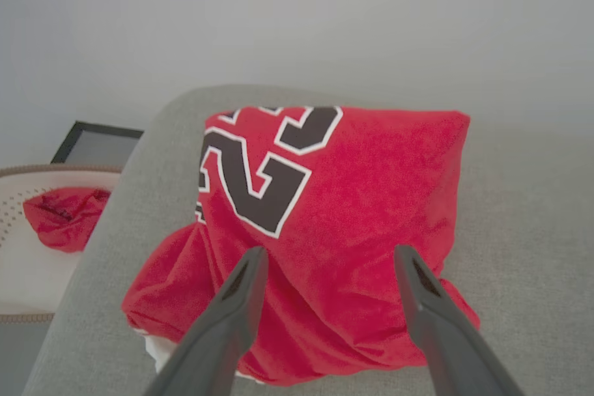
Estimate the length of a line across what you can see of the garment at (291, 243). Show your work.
Physical span ≈ 16.7 cm
Opposite edges: (273, 383), (309, 108)
Span in the image = sqrt((309 - 273)^2 + (383 - 108)^2) = 277 px
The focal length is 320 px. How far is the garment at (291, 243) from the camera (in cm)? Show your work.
Depth = focal length * physical span / span in the image = 320 * 16.7 / 277 = 19.3 cm
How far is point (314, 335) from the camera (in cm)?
19.0
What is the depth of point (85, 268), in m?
0.248
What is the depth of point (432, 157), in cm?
19.0
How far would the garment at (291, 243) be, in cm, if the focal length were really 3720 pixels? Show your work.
Depth = focal length * physical span / span in the image = 3720 * 16.7 / 277 = 224.3 cm
